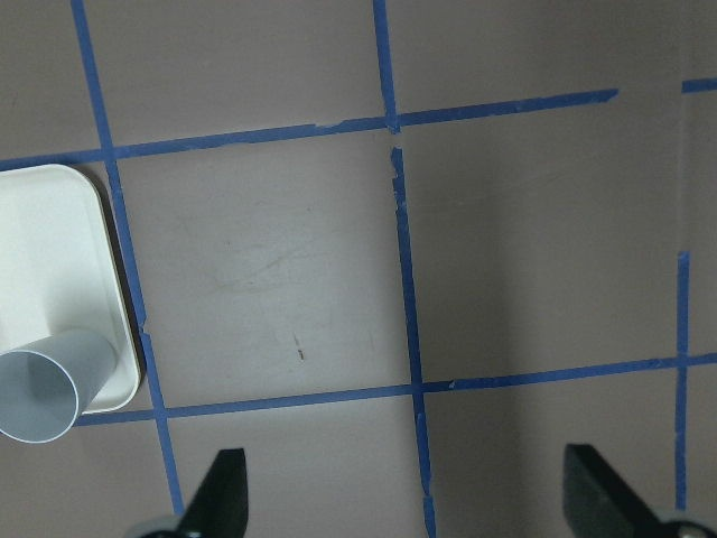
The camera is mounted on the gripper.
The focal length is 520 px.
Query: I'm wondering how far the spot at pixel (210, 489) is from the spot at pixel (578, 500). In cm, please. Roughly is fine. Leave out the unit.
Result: 9
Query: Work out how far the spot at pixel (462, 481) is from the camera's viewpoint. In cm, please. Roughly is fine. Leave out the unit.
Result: 50
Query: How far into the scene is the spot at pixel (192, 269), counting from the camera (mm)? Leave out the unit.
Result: 458
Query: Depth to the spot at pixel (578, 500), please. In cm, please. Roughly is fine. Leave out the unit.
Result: 13
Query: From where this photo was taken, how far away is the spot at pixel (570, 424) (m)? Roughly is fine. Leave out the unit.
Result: 0.49
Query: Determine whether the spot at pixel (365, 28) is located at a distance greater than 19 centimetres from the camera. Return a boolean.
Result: true
